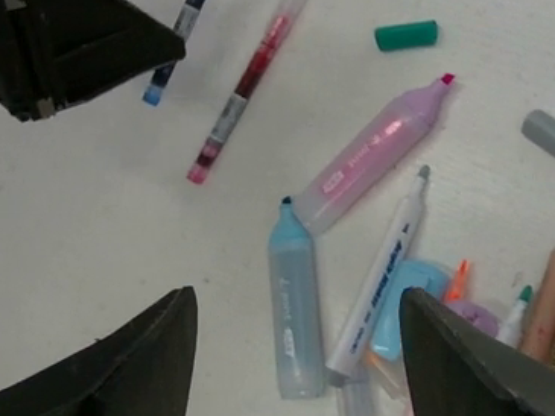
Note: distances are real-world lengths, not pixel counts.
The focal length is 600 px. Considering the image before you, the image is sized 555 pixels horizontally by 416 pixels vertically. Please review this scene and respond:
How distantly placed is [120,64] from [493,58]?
0.180 meters

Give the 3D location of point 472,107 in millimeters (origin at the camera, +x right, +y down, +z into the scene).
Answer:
(92, -48, 279)

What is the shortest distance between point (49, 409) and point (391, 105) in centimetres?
24.5

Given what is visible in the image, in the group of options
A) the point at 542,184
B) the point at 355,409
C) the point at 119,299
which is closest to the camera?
the point at 542,184

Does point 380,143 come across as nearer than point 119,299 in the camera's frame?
Yes

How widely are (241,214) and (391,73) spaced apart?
0.113 meters

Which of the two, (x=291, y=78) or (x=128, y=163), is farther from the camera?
(x=128, y=163)

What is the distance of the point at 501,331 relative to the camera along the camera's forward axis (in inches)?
9.64

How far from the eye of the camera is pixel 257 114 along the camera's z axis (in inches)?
13.70

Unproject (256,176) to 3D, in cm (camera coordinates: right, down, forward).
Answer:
(-1.2, -1.8, 34.0)

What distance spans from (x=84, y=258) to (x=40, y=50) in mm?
183

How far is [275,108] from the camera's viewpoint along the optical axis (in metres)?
0.342

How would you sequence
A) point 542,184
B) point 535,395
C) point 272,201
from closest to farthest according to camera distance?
point 535,395, point 542,184, point 272,201

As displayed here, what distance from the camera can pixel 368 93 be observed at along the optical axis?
12.26 inches

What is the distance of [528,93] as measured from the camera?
0.267m

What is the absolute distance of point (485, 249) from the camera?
26.3cm

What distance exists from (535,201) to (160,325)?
198mm

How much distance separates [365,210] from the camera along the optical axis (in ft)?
0.982

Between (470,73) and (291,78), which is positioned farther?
(291,78)

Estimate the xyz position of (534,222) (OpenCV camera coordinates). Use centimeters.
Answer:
(11.2, 0.6, 25.4)

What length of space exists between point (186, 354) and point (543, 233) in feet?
0.600

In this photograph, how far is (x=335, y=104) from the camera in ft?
1.053

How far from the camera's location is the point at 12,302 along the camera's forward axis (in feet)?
1.433
